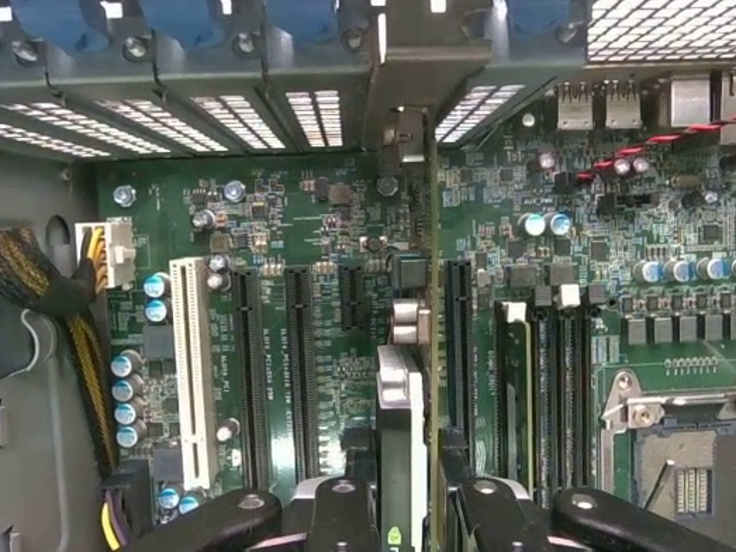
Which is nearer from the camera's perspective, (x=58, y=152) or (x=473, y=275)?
(x=58, y=152)

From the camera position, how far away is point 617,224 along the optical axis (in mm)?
218

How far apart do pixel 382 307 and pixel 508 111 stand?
0.310ft

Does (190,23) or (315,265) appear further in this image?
(315,265)

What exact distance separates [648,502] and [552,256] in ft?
0.356

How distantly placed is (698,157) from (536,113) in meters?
0.071

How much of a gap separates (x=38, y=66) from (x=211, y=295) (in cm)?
12.1

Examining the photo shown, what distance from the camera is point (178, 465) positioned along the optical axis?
21.8 centimetres

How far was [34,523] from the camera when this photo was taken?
0.177 m

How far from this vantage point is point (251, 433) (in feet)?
0.721

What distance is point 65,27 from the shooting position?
3.65 inches

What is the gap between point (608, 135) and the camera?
0.695ft

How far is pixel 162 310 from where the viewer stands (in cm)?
21.0

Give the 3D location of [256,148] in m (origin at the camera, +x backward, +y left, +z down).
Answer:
(-0.198, 0.040, -0.046)

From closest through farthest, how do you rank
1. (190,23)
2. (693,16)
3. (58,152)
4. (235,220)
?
(190,23) < (693,16) < (58,152) < (235,220)

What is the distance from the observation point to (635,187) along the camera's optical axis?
0.215 metres

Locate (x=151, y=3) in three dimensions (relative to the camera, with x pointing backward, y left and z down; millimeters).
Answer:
(-89, 36, -45)

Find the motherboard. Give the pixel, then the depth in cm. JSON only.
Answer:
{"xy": [321, 217], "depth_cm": 21.5}

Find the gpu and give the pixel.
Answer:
(403, 466)
